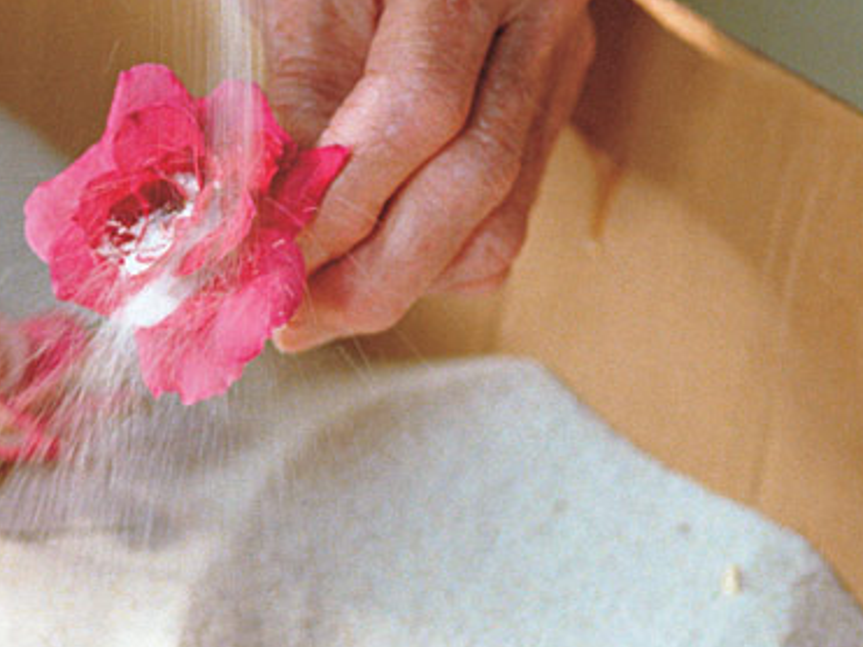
- How wide is the pink rose at pixel (184, 226), so I know how far to open the claw?
- 85 millimeters
- How far away from the viewer does the pink rose at pixel (184, 226) sit?
- 764 millimeters
